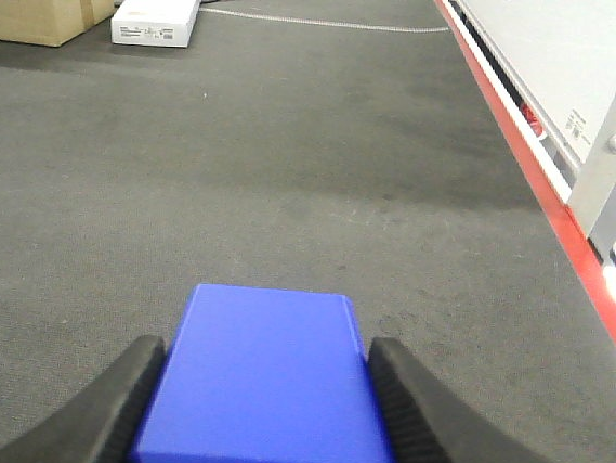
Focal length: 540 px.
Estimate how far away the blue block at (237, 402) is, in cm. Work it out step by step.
Physical span ≈ 4.2 cm
Edges: (154, 400), (376, 406)
Apparent span = √((376 - 154)² + (406 - 400)²) = 222 px
Depth = focal length · physical span / apparent span = 540 · 4.2 / 222 = 10.2 cm
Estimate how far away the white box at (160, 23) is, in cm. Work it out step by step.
Physical span ≈ 14.9 cm
Edges: (112, 23), (193, 23)
Apparent span = 193 - 112 = 81 px
Depth = focal length · physical span / apparent span = 540 · 14.9 / 81 = 99.3 cm
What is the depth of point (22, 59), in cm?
92.9
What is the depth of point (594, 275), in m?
0.544
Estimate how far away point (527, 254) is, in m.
0.566
